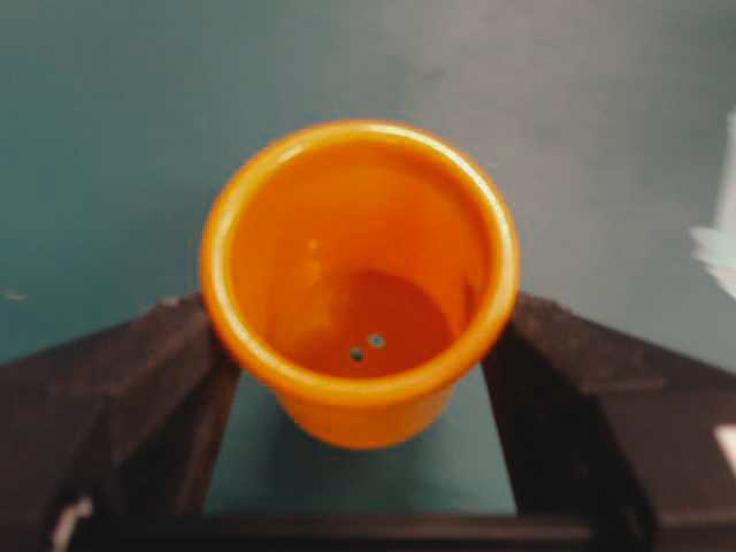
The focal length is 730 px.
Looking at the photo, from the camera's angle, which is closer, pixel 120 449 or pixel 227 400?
pixel 120 449

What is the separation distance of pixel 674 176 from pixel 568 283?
0.170ft

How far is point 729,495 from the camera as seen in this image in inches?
3.43

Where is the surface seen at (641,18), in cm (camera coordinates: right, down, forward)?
(10.1, -8.9, 25.8)

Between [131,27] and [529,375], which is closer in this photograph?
[529,375]

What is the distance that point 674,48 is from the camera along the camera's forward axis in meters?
0.249

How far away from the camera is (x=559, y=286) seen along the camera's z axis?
205mm

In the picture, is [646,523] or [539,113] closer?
[646,523]

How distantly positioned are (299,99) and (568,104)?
0.296 ft

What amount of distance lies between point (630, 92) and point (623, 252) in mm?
63

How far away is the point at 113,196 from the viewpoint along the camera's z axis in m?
0.236

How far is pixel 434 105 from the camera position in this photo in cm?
24.4

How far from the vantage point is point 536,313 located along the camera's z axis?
132mm

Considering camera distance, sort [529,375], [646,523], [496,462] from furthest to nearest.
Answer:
[496,462], [529,375], [646,523]

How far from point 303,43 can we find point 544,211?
0.363ft

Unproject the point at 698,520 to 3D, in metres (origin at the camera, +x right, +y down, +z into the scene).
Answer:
(0.040, 0.029, 0.085)

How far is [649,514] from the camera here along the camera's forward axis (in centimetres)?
8.5

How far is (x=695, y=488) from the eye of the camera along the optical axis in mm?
87

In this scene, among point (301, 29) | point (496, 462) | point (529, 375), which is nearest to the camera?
point (529, 375)

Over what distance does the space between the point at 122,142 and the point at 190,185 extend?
1.26 inches

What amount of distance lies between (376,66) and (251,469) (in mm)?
145

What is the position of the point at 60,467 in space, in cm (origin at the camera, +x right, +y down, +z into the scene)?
(-3.6, 2.4, 8.9)

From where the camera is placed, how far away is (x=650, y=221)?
8.42 inches
